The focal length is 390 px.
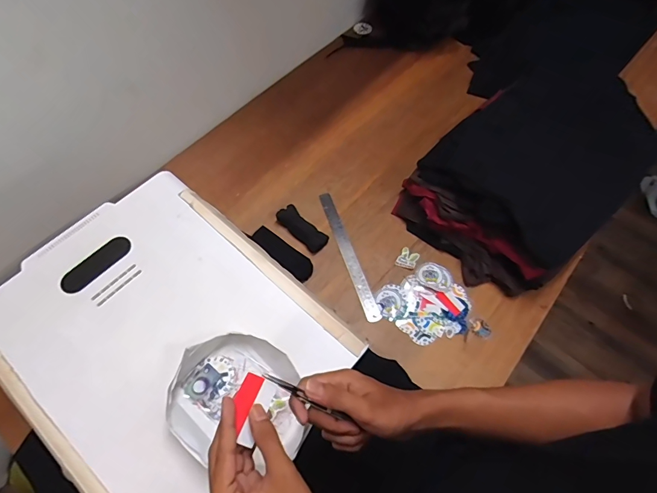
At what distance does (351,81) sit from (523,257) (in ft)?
2.21

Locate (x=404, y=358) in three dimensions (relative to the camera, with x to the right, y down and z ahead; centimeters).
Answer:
(14.8, 21.9, 76.8)

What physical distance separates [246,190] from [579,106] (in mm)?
873

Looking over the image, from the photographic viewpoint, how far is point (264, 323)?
0.61m

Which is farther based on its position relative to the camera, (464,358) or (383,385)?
(464,358)

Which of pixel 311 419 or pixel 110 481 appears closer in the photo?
pixel 311 419

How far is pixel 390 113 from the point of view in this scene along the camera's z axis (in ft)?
3.55

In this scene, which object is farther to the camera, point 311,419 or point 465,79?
point 465,79

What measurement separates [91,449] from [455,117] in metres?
1.08

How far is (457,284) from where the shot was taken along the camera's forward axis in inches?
32.66

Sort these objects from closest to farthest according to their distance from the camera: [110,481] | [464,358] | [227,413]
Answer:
1. [227,413]
2. [110,481]
3. [464,358]

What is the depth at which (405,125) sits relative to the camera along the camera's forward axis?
1.08 m

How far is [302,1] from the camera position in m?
1.05

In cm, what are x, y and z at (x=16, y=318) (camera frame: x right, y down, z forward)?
(-48.2, 11.1, 60.6)

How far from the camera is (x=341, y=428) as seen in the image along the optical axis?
40.7cm

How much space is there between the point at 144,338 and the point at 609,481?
660 millimetres

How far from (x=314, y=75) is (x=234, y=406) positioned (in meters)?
1.01

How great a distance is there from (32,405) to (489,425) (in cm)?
60.7

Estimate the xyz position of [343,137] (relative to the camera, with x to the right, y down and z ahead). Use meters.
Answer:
(0.039, -0.292, 1.047)

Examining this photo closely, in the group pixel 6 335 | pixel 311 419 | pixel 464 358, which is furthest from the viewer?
pixel 464 358

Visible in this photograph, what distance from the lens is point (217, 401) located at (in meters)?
0.55

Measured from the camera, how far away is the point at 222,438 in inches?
13.86

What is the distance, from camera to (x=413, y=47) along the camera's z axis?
1.13 metres
